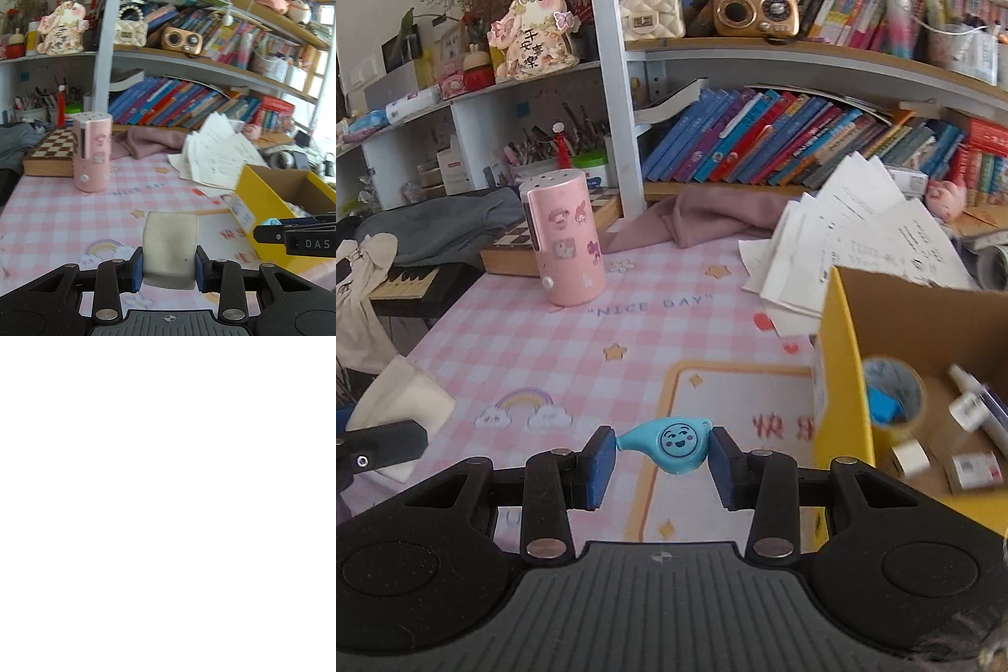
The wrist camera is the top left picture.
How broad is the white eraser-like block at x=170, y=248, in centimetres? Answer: 3.4 cm
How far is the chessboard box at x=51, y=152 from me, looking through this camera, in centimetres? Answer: 48.5 cm
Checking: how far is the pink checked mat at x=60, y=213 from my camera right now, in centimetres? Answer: 38.7 cm
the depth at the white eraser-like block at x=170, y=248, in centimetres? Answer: 13.6 cm
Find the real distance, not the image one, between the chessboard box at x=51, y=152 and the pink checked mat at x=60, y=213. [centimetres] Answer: 19.6 cm
